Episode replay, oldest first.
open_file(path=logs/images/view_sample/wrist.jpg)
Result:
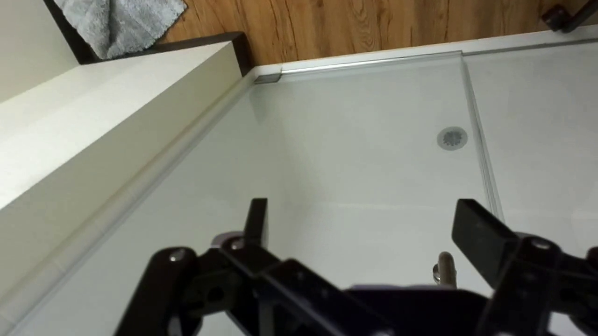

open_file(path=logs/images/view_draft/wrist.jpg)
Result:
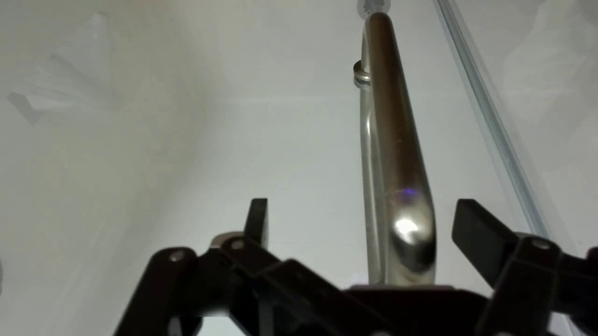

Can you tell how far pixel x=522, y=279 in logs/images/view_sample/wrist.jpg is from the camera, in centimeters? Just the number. 9.1
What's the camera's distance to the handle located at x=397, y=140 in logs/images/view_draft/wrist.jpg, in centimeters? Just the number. 14.9
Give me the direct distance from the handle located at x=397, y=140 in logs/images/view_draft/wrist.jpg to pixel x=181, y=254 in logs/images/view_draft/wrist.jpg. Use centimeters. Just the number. 9.8
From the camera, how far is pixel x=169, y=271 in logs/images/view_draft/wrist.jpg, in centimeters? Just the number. 10.0
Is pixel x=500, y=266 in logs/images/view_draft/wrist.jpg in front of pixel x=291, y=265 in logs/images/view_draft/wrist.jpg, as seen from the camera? No
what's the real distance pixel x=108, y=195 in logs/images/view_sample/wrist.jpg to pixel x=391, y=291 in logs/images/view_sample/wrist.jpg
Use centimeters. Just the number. 83.7
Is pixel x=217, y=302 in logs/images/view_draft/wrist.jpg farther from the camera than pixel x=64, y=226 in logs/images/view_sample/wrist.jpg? No
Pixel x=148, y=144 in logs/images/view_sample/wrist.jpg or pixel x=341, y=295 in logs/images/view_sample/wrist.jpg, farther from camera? pixel x=148, y=144 in logs/images/view_sample/wrist.jpg
